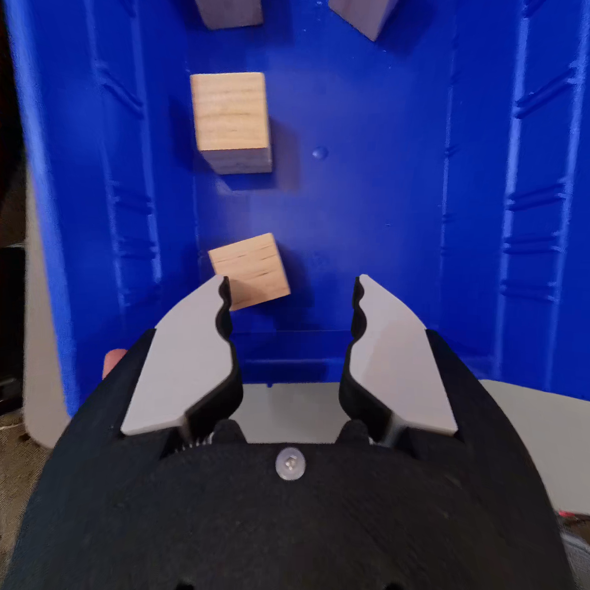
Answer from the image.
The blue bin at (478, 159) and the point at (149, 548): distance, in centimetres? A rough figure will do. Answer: 22
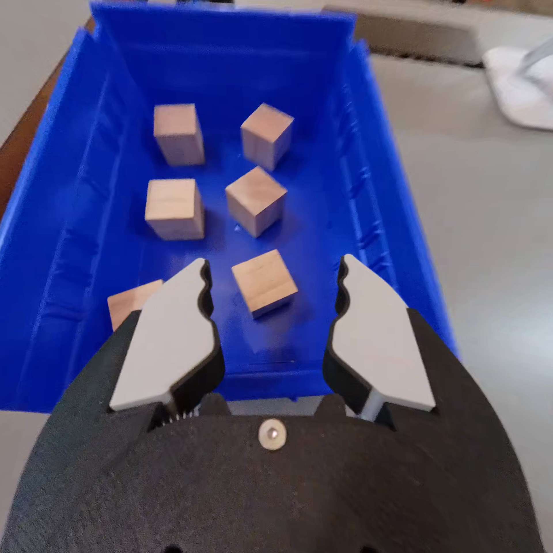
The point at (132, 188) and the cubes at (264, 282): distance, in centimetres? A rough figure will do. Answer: 15
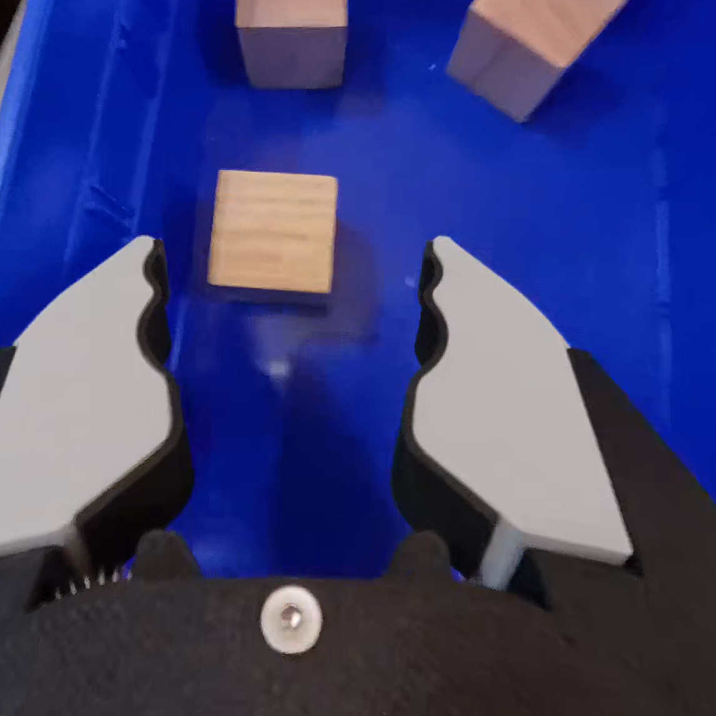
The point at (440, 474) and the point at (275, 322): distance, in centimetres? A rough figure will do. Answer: 13
